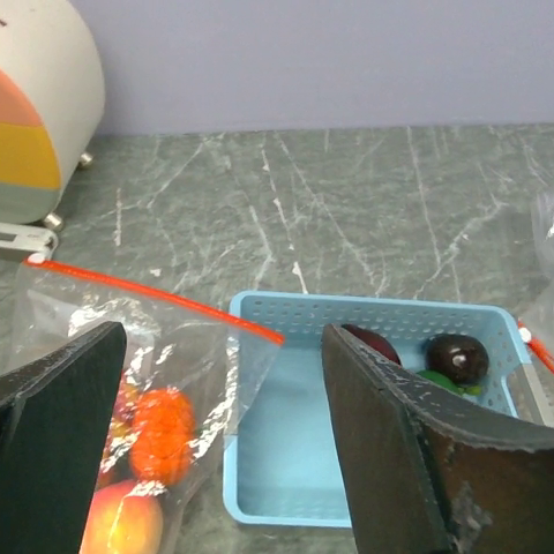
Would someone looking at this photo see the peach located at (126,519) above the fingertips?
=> no
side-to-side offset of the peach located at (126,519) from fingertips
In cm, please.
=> left 8.6 cm
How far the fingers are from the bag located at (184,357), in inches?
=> approximately 10.6 in
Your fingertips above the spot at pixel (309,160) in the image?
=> no
